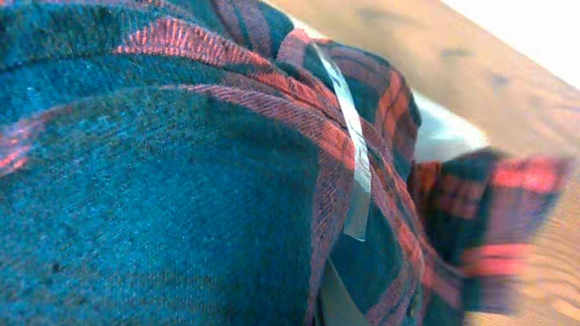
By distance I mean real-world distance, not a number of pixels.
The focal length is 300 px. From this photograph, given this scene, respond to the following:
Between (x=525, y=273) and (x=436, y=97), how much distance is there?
0.278m

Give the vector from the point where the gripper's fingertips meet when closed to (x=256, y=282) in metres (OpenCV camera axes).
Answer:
(-0.006, -0.009, -0.031)

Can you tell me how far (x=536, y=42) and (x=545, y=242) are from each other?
0.985ft

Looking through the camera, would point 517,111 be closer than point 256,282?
No

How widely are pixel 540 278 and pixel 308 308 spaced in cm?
51.3

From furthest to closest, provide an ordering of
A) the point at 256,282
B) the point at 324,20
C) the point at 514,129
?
1. the point at 514,129
2. the point at 324,20
3. the point at 256,282

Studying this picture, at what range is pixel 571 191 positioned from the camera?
0.451 meters

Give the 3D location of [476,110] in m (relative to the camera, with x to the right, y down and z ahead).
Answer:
(0.280, -0.075, 0.432)

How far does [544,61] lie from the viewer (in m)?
0.468

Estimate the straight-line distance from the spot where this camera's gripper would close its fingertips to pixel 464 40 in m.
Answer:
0.495

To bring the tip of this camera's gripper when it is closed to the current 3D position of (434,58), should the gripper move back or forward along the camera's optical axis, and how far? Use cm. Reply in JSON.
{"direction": "forward", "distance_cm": 33.3}

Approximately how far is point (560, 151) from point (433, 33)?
0.276 m

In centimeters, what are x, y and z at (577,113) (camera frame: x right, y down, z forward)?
(47.5, -7.9, 47.8)

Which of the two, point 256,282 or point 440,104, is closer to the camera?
point 256,282

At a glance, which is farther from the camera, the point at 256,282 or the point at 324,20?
the point at 324,20

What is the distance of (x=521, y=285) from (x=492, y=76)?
0.307 metres

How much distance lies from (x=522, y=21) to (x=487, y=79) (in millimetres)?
88

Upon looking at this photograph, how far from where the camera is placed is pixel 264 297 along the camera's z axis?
0.063m

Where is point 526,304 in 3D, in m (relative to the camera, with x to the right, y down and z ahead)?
(0.330, 0.198, 0.402)

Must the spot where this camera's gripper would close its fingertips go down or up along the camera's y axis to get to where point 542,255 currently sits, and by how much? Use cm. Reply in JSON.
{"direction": "down", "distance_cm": 10.1}

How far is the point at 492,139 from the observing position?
0.432m

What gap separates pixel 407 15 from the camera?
0.428 meters

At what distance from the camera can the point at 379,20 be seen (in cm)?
41.6

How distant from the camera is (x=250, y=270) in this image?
0.208ft

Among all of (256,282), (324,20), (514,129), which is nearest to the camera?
(256,282)

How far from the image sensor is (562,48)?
43.4 cm

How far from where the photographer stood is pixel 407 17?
1.402 feet
